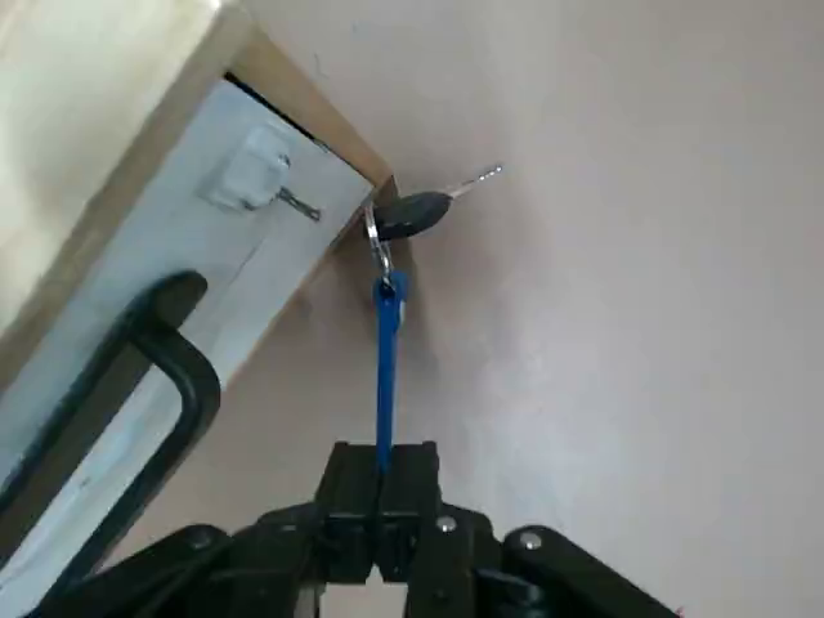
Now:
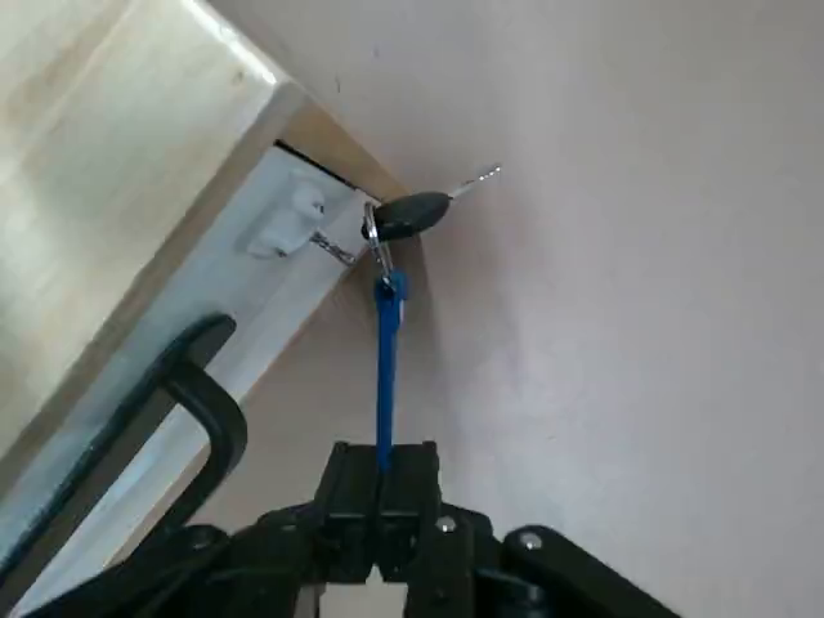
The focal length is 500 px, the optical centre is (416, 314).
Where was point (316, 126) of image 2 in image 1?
[270, 64]
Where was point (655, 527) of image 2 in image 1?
[649, 498]
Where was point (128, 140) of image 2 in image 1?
[71, 68]
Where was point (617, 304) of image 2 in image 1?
[603, 274]
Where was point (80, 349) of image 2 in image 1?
[32, 285]
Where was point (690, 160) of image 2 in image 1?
[673, 126]
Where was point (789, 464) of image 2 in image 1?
[781, 430]
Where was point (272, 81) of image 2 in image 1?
[215, 4]
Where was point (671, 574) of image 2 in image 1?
[666, 546]
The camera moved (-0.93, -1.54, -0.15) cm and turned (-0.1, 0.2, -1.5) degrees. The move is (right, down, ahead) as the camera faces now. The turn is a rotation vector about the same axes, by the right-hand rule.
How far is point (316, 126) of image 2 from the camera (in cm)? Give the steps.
Same point in image 1: (270, 64)
Lens distortion: small
Without the rotation = (270, 64) rotated by (0.1, -0.2, 1.5) degrees = (275, 59)
Parallax in y = 59 − 126 = -67 px
Pixels from centre = 59 − 314 = -255 px
Depth = (focal length × move down − pixels from centre × move ahead) / parallax = (500 × (-1.54) − (-255) × (-0.15)) / (-67) = (-770 − 38.25) / (-67) = -808.25 / (-67) = 12.1 cm
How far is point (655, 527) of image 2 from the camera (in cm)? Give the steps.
Same point in image 1: (649, 498)
Lens distortion: small
Without the rotation = (649, 498) rotated by (0.1, -0.2, 1.5) degrees = (642, 503)
Parallax in y = 503 − 527 = -24 px
Pixels from centre = 503 − 314 = 189 px
Depth = (focal length × move down − pixels from centre × move ahead) / parallax = (500 × (-1.54) − 189 × (-0.15)) / (-24) = (-770 − (-28.35)) / (-24) = -741.65 / (-24) = 30.9 cm
